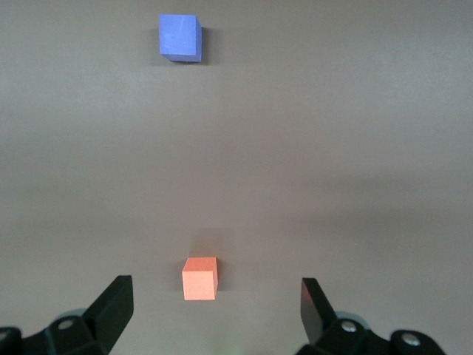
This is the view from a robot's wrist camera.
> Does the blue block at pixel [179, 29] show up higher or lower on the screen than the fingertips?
higher
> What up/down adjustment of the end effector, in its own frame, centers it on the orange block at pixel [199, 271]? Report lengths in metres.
down by 0.163
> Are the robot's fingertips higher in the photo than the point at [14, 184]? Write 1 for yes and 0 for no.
0
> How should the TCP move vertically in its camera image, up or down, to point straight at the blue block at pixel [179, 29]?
up
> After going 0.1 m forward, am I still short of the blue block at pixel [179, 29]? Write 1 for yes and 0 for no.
1
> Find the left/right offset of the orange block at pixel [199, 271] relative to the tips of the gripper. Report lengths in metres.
left by 0.060
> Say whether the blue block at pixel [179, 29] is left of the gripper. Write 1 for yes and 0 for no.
1
